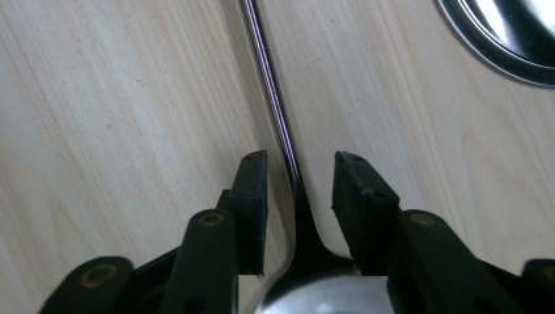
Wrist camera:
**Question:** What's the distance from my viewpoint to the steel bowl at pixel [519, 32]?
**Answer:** 13.1 centimetres

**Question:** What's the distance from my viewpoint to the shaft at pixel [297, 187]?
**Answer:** 12.5 centimetres

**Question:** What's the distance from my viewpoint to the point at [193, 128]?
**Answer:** 11.8 centimetres

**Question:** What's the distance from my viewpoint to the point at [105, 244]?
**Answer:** 11.5 centimetres

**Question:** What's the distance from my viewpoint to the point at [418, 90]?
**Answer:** 13.0 centimetres

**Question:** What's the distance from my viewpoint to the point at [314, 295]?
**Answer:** 10.6 centimetres

